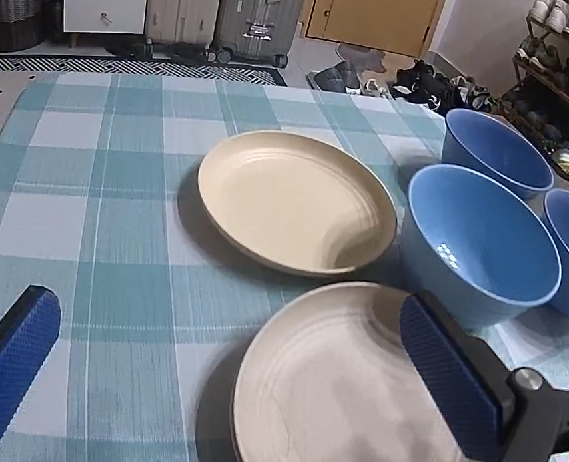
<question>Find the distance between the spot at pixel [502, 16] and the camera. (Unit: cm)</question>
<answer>222.4 cm</answer>
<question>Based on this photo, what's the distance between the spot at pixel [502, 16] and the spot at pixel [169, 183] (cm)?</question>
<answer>277.1 cm</answer>
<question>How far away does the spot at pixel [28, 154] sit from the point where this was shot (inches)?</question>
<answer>17.0 in</answer>
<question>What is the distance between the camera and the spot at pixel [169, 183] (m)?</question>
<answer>0.468 m</answer>
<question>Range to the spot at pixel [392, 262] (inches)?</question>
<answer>18.3 in</answer>
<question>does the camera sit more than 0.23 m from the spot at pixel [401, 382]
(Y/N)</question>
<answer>Y</answer>
